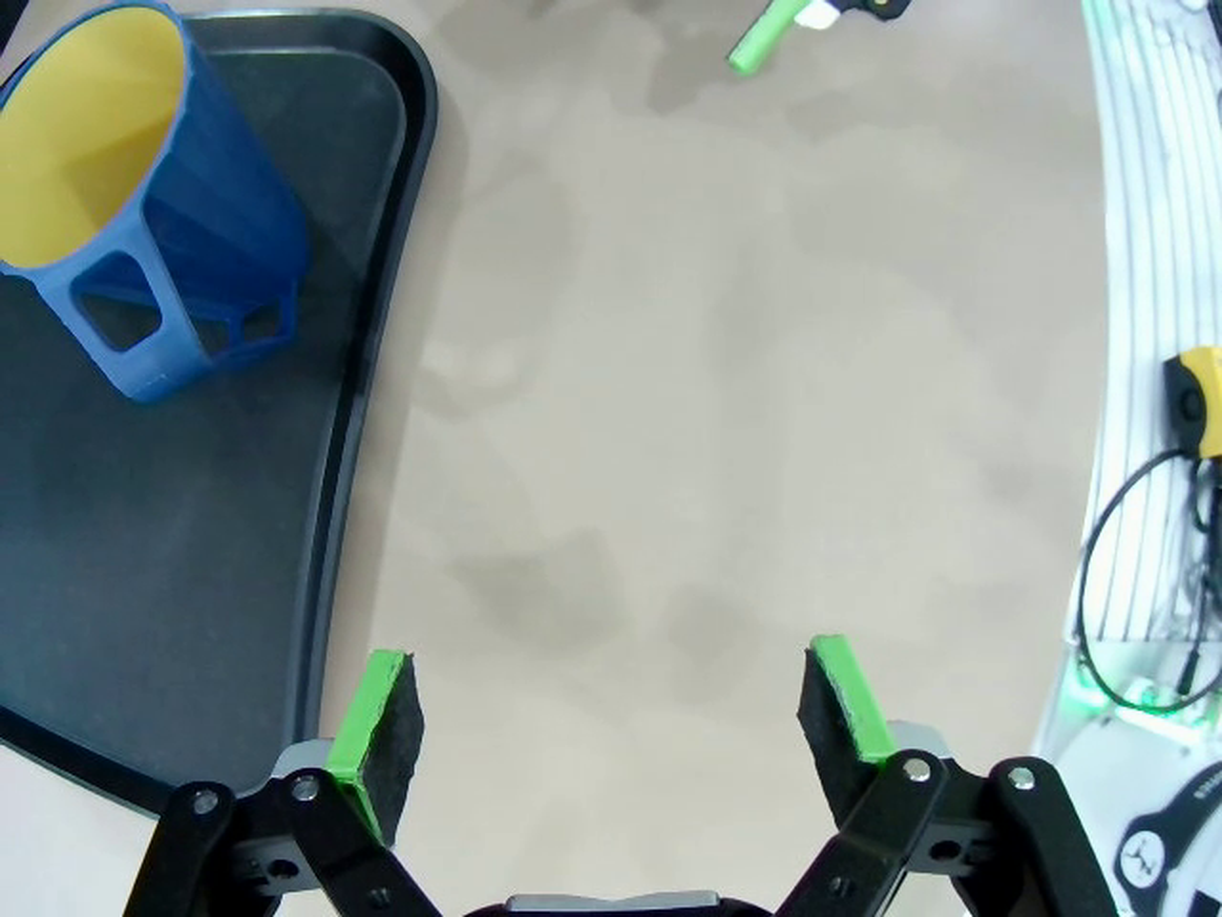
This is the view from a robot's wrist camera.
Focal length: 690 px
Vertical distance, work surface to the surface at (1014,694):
0 centimeters.
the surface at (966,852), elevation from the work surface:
17 centimeters.
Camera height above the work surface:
25 centimeters.
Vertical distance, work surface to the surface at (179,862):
17 centimeters.
